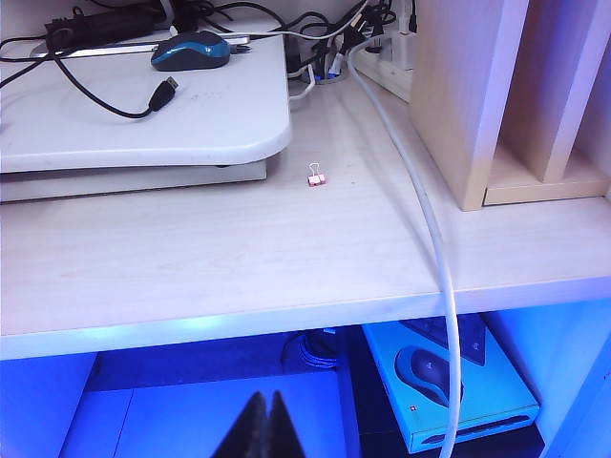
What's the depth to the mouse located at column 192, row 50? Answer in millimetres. Approximately 511 mm.
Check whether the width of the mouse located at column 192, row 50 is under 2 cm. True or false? False.
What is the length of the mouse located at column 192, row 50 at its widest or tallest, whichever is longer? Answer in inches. Approximately 4 in.
